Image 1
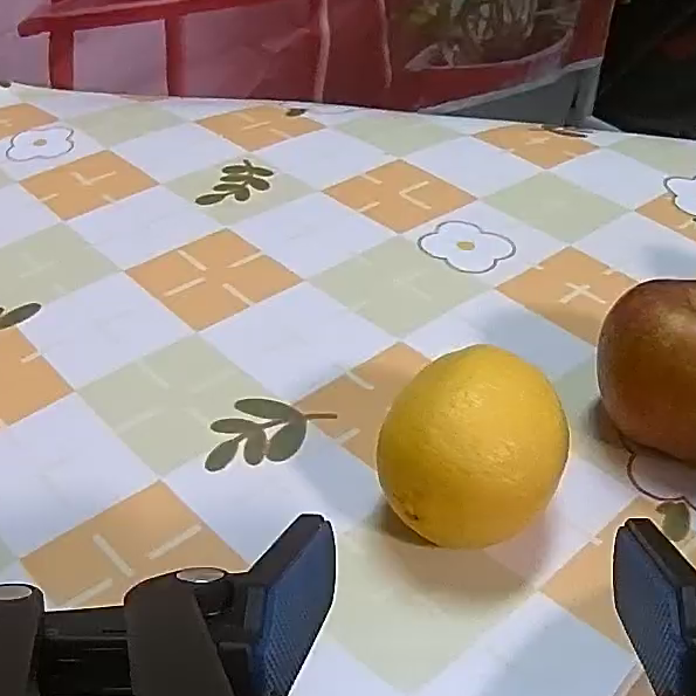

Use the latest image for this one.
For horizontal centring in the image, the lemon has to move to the left.
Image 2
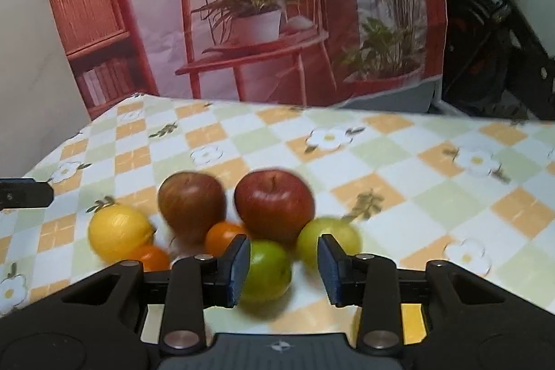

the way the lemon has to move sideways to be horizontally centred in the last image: right.
